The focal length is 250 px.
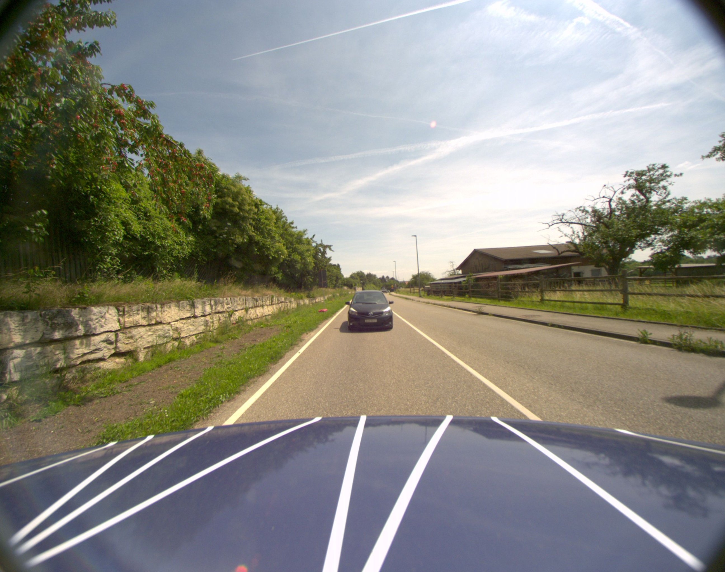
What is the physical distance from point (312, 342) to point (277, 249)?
953 cm

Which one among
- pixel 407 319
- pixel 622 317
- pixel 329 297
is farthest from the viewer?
pixel 329 297

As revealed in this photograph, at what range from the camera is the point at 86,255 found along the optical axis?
20.6 ft

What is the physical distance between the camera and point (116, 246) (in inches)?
233

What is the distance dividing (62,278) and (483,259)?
133ft

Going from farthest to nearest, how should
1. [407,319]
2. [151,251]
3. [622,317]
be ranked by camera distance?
1. [407,319]
2. [622,317]
3. [151,251]

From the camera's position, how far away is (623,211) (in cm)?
1989

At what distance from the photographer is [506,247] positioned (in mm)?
38890

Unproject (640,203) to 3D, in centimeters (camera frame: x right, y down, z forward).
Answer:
(1987, -613, 1831)

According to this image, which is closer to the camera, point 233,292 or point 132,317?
point 132,317

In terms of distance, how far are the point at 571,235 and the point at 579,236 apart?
1.98ft

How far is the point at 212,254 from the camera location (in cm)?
1017

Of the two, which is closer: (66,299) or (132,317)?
(66,299)

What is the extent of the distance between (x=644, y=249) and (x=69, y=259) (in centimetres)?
2940

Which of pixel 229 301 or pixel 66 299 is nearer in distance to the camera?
pixel 66 299

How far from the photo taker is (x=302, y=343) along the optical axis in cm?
816

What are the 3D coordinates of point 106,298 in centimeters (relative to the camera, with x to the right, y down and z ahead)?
(-565, 21, 560)

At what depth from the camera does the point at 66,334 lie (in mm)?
4230

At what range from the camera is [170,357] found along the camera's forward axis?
628cm

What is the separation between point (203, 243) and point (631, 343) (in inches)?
547

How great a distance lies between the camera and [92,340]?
467cm

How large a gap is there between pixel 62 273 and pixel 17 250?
2.23 metres

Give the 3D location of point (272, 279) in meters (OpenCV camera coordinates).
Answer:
(-6.98, -0.72, 19.51)
